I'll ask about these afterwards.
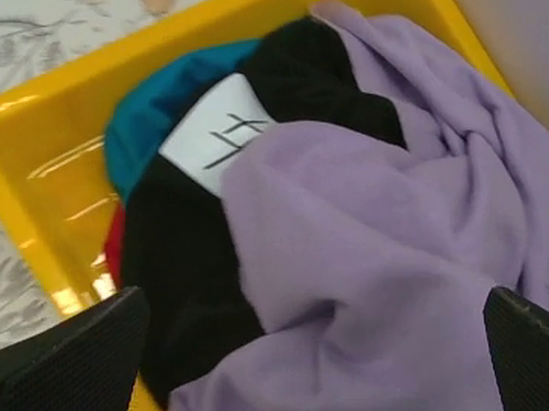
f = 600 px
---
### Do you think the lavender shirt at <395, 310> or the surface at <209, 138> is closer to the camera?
The lavender shirt at <395, 310>.

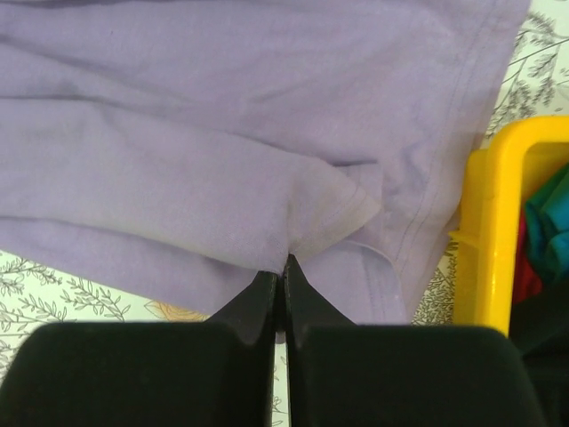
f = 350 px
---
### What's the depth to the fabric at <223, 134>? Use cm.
Looks like 19.4 centimetres.

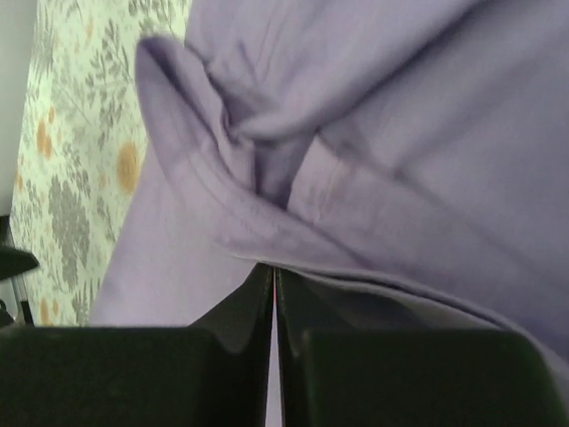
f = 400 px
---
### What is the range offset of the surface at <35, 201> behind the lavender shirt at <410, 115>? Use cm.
40.0 centimetres more distance.

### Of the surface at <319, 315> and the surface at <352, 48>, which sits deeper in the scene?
The surface at <352, 48> is the more distant one.

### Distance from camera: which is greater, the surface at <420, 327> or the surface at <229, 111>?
Looks like the surface at <229, 111>.

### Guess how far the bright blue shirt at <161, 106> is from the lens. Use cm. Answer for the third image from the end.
It's roughly 27.2 centimetres from the lens.

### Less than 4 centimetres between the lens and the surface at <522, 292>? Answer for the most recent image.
no

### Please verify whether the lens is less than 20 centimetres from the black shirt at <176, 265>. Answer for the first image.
no

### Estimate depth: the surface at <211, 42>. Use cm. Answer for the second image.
19.6 centimetres from the camera.

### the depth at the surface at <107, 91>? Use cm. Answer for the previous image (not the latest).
It's about 19.7 centimetres away.

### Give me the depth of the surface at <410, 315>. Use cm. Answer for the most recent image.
Somewhere near 11.9 centimetres.

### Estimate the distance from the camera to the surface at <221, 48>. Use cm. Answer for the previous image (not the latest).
I'd estimate 19.7 centimetres.

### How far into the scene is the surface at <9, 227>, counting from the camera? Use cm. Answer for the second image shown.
Maybe 20.5 centimetres.

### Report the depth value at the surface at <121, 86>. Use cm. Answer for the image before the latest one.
Somewhere near 19.6 centimetres.

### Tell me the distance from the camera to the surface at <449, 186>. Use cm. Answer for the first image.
Somewhere near 23.5 centimetres.

